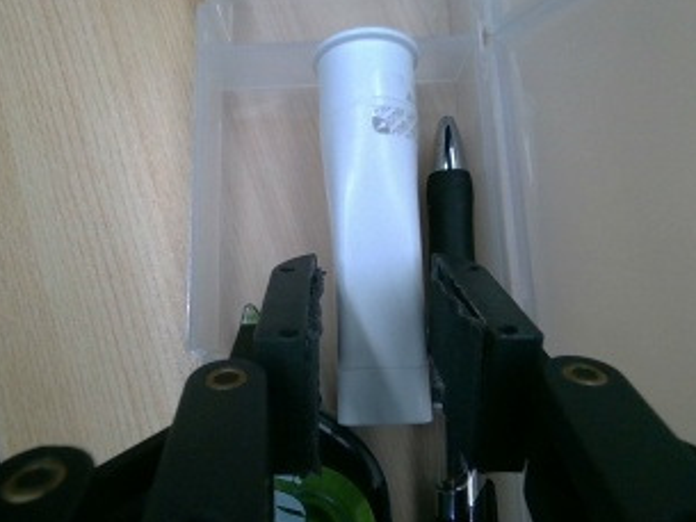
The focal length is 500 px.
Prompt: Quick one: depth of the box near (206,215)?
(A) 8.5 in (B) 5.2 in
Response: (B)

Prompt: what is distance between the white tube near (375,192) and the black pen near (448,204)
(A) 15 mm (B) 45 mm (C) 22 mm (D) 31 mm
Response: (B)

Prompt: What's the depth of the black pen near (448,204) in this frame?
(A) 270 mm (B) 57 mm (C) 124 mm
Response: (C)

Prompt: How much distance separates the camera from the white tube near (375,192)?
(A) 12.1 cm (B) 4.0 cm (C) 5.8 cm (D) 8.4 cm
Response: (D)

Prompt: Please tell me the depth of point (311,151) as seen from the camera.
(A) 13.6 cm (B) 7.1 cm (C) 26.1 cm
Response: (A)

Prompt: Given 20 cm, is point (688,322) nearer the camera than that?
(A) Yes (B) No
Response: (A)

